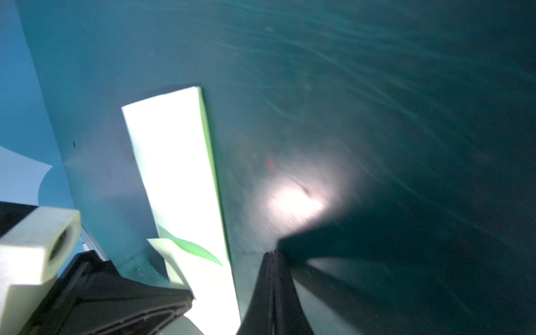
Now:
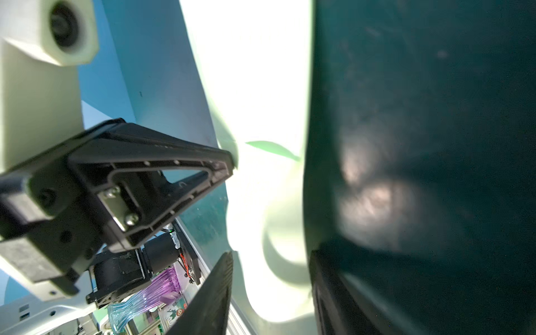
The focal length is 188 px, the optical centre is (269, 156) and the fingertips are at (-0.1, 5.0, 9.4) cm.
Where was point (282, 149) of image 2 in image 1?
[208, 253]
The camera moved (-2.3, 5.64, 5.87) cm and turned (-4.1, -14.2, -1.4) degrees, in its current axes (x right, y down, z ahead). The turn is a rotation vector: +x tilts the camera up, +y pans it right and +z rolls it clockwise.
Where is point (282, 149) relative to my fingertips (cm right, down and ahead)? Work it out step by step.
Match in image 1: (208, 253)
Lens distortion: small, but non-square pixels can throw off triangulation
Depth ≈ 9.0 cm
Right of the camera = (x - centre x) * depth / focal length = (282 - 269) * 9.0 / 188 = 0.6 cm
Down from the camera = (y - centre y) * depth / focal length = (149 - 156) * 9.0 / 188 = -0.3 cm
Offset = (right, down, depth) - fingertips = (0.6, -0.3, 9.0) - (-0.1, 5.0, 9.4) = (0.7, -5.3, -0.4) cm
If I closed now, would that point be between the fingertips? no
